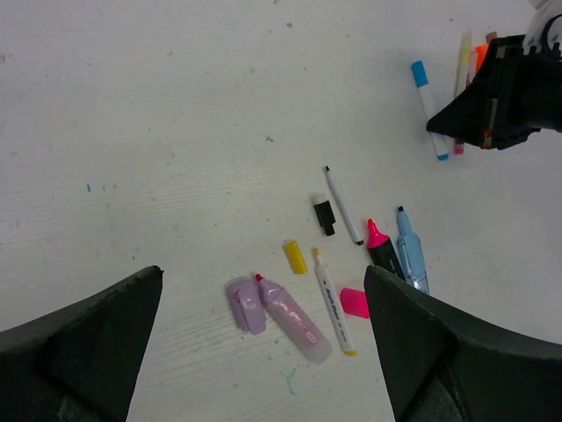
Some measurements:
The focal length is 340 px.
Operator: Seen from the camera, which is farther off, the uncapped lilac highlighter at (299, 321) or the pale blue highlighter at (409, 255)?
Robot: the pale blue highlighter
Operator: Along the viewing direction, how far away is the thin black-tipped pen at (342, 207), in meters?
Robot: about 0.348 m
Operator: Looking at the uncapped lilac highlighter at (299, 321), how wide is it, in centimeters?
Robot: about 2.5 cm
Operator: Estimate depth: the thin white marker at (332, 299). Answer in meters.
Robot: about 0.328 m
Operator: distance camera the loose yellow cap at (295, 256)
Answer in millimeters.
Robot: about 319 mm
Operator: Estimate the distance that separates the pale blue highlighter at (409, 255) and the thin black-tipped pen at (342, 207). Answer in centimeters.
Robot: about 9.3 cm
